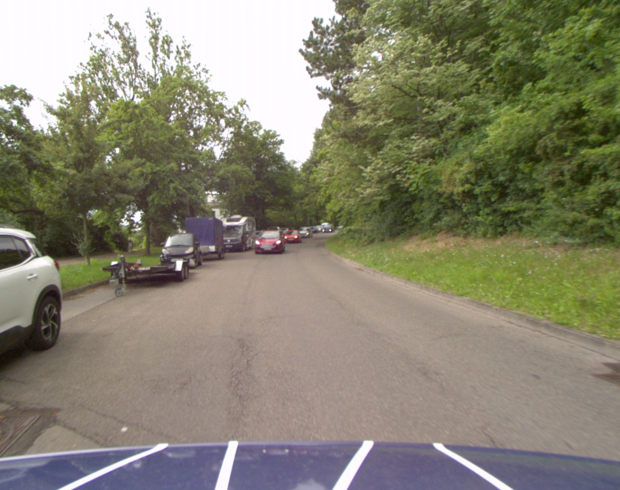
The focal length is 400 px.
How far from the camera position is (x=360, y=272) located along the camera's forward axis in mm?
13754

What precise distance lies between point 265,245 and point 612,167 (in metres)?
20.7

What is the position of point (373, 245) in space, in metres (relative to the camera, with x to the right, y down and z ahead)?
(2.61, 0.03, 19.43)

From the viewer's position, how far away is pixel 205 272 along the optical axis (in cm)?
1569

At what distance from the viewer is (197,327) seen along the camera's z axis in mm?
6840

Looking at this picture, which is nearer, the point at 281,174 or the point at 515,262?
the point at 515,262

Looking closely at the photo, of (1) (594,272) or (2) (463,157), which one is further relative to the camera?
(2) (463,157)

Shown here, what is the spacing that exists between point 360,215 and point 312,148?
1253 inches

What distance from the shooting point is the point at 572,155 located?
356 inches

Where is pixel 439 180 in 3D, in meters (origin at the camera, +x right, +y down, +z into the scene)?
(4.43, -2.34, 15.75)

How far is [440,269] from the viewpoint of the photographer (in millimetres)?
11015

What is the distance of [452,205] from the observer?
57.7 ft

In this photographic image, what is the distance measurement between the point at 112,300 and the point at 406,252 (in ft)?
33.1

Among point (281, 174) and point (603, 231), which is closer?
point (603, 231)

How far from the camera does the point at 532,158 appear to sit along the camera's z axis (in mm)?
11303

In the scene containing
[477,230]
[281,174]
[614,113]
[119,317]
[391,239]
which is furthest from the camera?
[281,174]

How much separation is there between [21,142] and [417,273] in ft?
33.8

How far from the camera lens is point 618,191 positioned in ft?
27.8

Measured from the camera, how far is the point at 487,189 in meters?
12.9

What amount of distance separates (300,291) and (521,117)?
6.34 m

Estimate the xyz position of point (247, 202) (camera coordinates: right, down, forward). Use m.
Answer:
(-8.03, -5.13, 47.44)

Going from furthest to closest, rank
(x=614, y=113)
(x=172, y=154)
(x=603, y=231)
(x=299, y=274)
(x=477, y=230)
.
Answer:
(x=172, y=154)
(x=477, y=230)
(x=299, y=274)
(x=603, y=231)
(x=614, y=113)

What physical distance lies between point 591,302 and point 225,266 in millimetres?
14311
